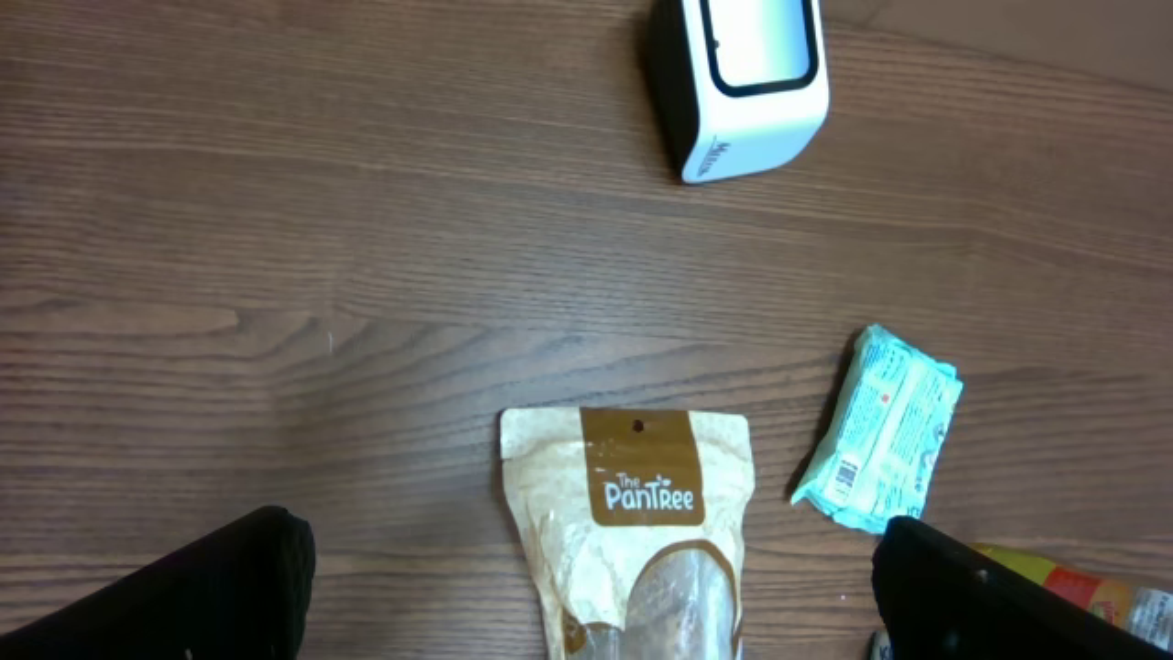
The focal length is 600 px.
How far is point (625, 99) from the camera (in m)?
0.393
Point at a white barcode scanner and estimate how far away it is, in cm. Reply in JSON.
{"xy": [735, 55], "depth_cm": 33.2}
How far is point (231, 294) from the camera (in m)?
0.315
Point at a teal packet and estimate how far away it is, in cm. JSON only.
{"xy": [869, 473], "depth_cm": 35.9}
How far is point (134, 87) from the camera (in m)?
0.323
